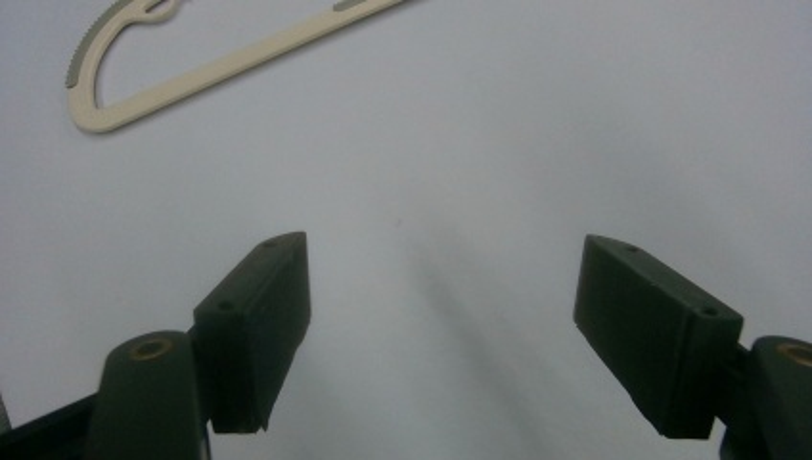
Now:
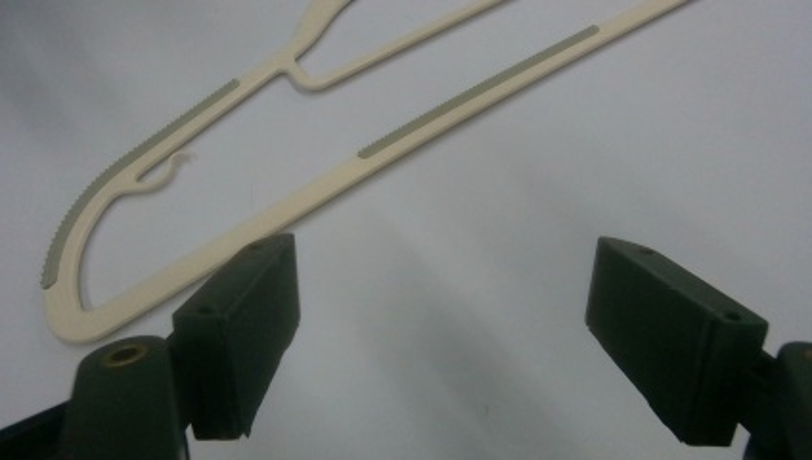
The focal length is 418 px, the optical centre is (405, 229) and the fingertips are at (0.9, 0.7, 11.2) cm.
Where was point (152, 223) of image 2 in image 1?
[156, 48]
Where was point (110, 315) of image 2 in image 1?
[117, 113]
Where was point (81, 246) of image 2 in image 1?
[98, 58]
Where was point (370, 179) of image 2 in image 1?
[340, 31]
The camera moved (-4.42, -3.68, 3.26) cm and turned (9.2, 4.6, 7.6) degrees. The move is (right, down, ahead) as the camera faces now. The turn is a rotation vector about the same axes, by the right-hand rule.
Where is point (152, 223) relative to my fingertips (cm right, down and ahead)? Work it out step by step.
Same point in image 1: (156, 48)
Lens distortion: small
Without the rotation = (156, 48) rotated by (-9.2, -4.6, -7.6) degrees = (104, 152)
Shift in y = 152 - 223 = -71 px
Pixels from centre = 152 - 229 = -77 px
Depth = (focal length · move down - pixels from centre · move ahead) / shift = (418 · (-3.68) - (-77) · 3.26) / (-71) = (-1538.24 - (-251.02)) / (-71) = -1287.22 / (-71) = 18.1 cm
Right of the camera = (x - centre x) · depth / focal length = (152 - 405) · 18.1 / 418 = -11.0 cm
Down from the camera = (y - centre y) · depth / focal length = (223 - 229) · 18.1 / 418 = -0.3 cm
From the fingertips = (right, down, depth) - fingertips = (-11.0, -0.3, 18.1) - (0.9, 0.7, 11.2) = (-11.9, -1.0, 6.9) cm
Would the fingertips close on that exact spot? no
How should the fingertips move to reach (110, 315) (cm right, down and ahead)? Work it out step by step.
Same point in image 1: (117, 113)
Lens distortion: small
Without the rotation = (117, 113) rotated by (-9.2, -4.6, -7.6) degrees = (63, 220)
Shift in y = 220 - 315 = -95 px
Pixels from centre = 220 - 229 = -9 px
Depth = (focal length · move down - pixels from centre · move ahead) / shift = (418 · (-3.68) - (-9) · 3.26) / (-95) = (-1538.24 - (-29.34)) / (-95) = -1508.9 / (-95) = 15.9 cm
Right of the camera ≈ -11.4 cm
Down from the camera ≈ 3.3 cm
From the fingertips = (right, down, depth) - fingertips = (-11.4, 3.3, 15.9) - (0.9, 0.7, 11.2) = (-12.3, 2.6, 4.7) cm
Would the fingertips close on that exact spot? no
